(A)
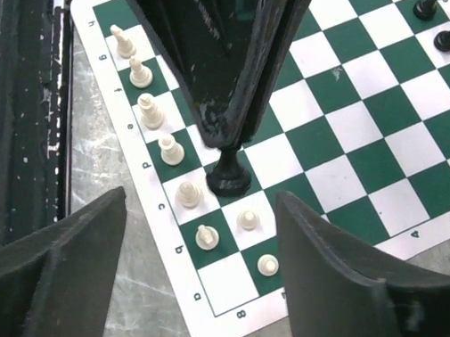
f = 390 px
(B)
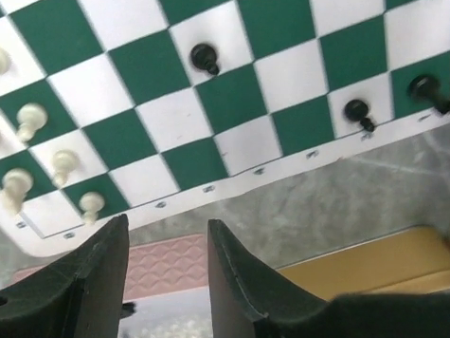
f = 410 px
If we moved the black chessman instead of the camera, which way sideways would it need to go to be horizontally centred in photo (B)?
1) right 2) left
2
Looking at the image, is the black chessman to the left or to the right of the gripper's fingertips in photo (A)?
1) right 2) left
1
